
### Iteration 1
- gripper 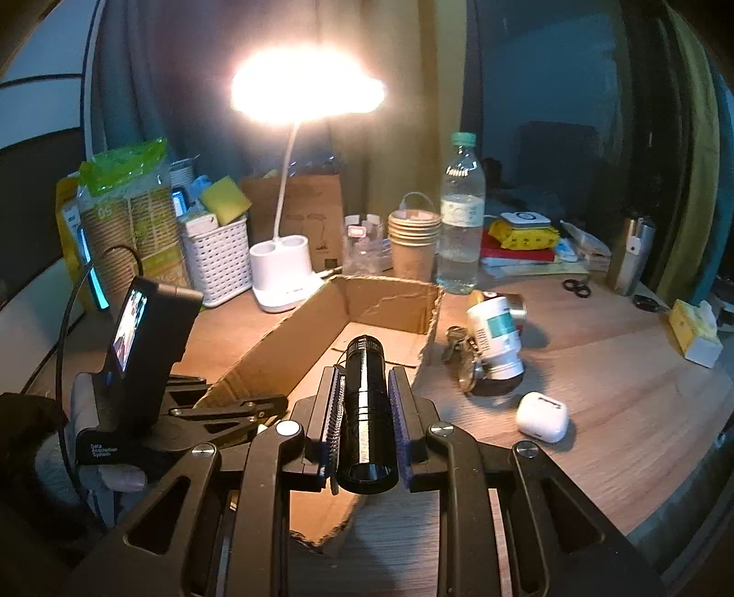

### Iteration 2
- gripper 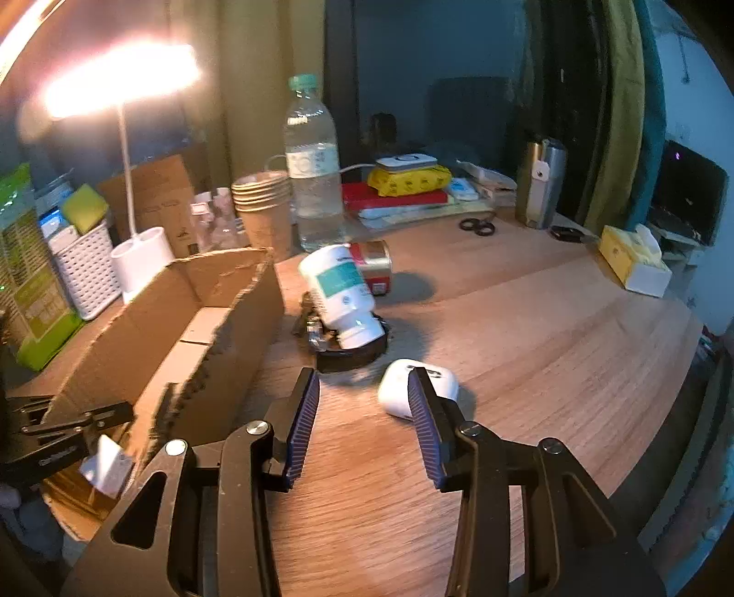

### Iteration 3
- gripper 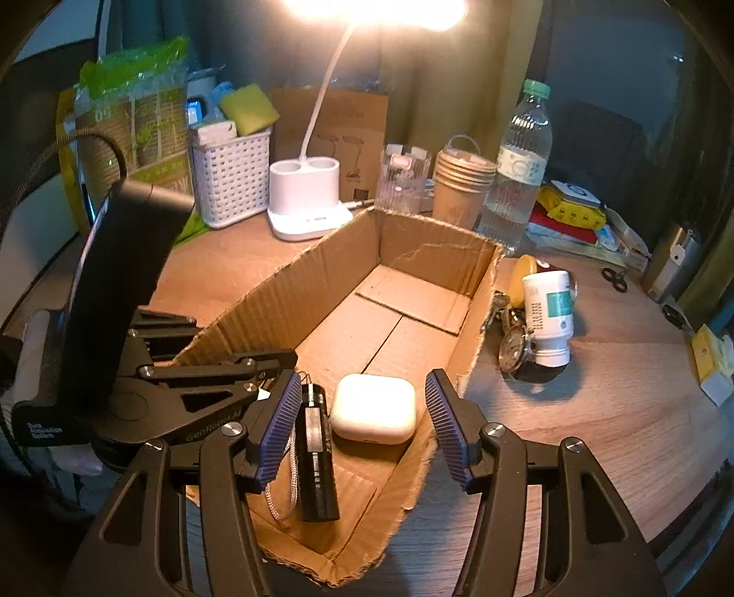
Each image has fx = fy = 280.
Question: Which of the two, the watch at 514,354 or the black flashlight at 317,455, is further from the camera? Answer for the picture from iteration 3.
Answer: the watch

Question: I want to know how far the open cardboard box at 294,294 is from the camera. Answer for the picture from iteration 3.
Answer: 0.194 m

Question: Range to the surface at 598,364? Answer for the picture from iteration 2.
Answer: 0.191 m

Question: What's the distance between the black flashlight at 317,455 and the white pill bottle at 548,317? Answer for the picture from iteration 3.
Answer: 0.187 m

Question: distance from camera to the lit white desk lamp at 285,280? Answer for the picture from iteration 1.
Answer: 0.407 m

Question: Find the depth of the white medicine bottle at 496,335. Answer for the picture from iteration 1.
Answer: 0.236 m

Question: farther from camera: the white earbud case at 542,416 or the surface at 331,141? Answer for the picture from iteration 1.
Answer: the surface at 331,141

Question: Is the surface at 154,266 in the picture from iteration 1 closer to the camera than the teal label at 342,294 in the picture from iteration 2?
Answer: nope

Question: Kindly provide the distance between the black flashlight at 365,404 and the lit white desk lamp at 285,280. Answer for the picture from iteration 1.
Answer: 0.333 m

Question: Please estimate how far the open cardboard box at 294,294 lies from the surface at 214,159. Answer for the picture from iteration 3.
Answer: 0.210 m

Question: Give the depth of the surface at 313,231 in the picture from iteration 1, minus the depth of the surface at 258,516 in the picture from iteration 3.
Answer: 0.318 m

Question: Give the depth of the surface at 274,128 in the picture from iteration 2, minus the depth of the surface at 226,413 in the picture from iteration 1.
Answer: 0.235 m

